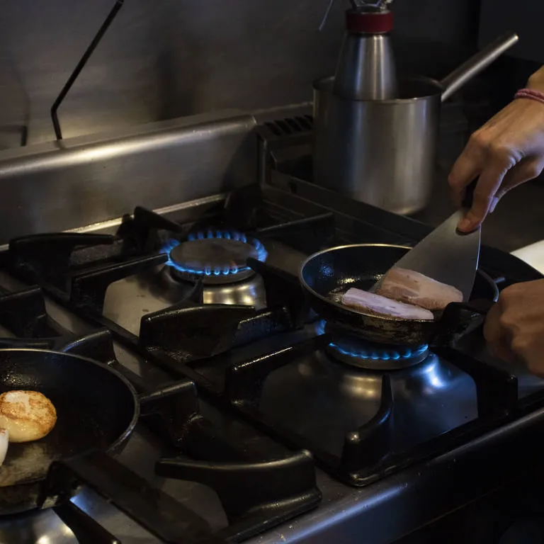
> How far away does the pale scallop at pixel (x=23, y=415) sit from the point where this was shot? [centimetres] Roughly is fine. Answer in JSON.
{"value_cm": 119}
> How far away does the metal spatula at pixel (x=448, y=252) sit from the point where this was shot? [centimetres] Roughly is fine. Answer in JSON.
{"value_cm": 143}
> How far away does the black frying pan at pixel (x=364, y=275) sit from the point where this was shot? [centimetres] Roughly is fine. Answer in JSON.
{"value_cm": 148}
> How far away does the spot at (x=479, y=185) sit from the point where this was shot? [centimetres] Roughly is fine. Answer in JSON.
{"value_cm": 140}
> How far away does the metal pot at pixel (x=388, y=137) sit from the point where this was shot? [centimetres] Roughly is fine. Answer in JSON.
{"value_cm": 165}
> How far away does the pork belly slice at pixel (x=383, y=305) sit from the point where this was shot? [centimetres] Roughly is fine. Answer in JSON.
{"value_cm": 133}
